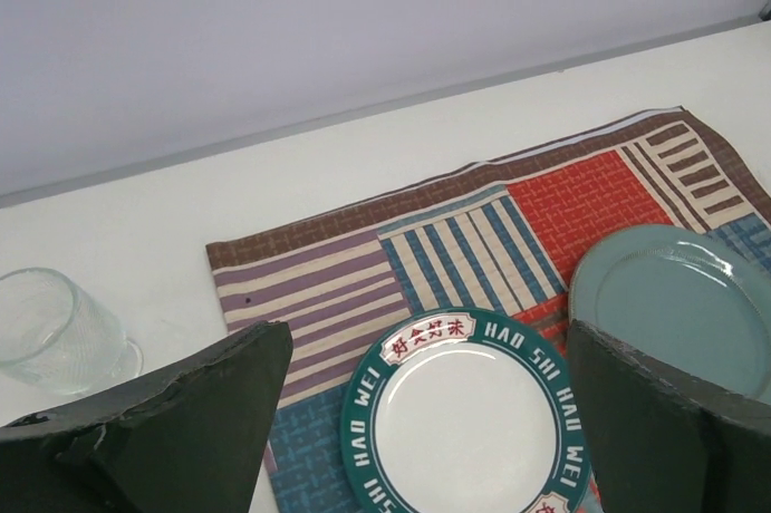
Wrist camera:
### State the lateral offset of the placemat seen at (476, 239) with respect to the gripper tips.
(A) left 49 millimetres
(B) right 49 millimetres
B

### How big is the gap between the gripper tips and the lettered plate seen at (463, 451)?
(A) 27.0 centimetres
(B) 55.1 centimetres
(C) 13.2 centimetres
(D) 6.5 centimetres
A

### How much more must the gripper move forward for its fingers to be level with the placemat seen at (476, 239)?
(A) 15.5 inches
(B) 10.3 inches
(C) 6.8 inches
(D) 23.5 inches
B

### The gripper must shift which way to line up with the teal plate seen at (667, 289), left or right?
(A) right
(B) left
A

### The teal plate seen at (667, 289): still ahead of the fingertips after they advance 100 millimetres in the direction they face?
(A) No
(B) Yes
B

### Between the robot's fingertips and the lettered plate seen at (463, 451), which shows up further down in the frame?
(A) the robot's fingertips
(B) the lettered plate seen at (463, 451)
B

